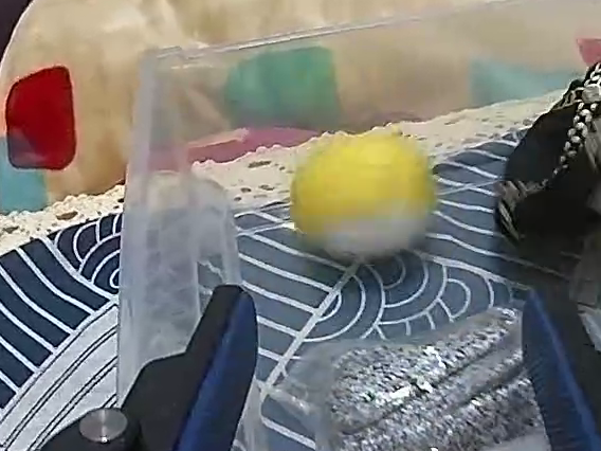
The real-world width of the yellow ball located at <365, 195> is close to 4.9 cm.
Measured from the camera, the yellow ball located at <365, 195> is 20.8 cm away.
